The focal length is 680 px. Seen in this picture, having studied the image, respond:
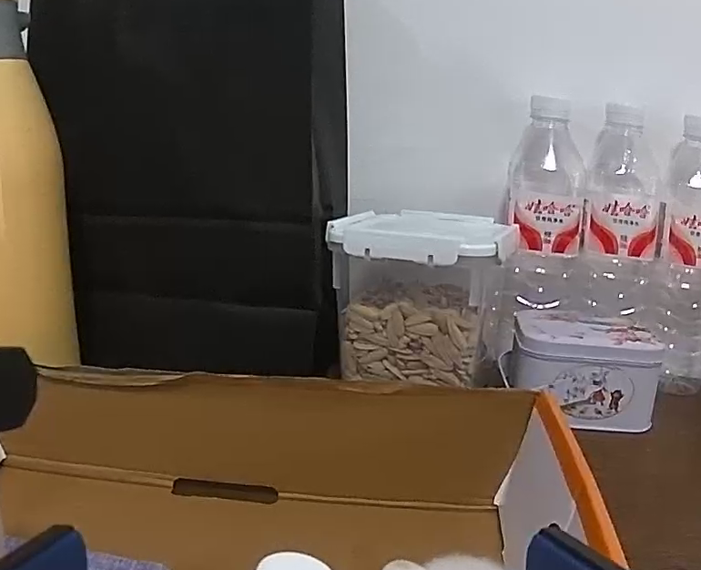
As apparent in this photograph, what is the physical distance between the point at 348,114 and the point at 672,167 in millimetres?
273

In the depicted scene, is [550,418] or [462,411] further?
[462,411]

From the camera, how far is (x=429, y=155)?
56.2cm

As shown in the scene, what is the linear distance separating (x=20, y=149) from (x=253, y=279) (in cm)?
19.0

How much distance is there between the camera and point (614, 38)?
510 millimetres

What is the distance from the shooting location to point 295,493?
0.349m

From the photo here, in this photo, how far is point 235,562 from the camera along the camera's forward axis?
0.963ft

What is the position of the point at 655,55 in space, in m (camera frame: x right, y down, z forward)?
(0.254, -0.197, 0.506)

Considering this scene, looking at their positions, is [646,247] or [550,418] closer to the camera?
[550,418]

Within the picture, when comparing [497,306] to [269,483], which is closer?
[269,483]

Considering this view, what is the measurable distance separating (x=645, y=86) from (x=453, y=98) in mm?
163

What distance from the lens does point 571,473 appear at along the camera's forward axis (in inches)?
9.83

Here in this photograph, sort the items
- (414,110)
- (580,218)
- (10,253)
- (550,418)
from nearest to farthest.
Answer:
(550,418)
(10,253)
(580,218)
(414,110)

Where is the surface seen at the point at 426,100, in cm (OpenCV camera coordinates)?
(6.4, -15.5, 55.2)

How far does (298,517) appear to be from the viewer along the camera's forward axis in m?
0.330

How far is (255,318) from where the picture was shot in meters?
0.492

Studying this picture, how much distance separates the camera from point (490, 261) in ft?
1.412

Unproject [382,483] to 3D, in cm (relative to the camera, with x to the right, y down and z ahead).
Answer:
(1.7, 10.2, 34.2)

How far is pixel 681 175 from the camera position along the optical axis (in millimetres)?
493

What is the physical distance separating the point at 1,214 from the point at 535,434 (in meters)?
0.341

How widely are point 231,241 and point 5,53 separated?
21.2 centimetres

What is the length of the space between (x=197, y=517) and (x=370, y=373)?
0.181 metres

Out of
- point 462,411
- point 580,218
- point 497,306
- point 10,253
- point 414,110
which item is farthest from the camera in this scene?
point 414,110
